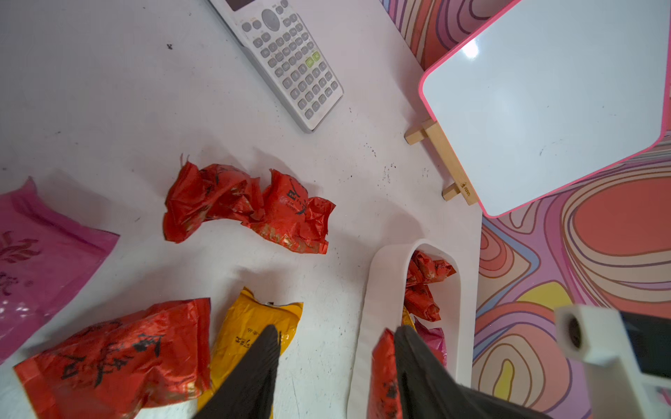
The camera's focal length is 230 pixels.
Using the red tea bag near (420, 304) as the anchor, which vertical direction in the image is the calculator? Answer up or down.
up
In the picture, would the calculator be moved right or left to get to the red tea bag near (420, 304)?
right
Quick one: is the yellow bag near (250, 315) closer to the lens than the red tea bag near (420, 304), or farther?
closer
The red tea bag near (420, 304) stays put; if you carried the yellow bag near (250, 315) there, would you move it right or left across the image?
right
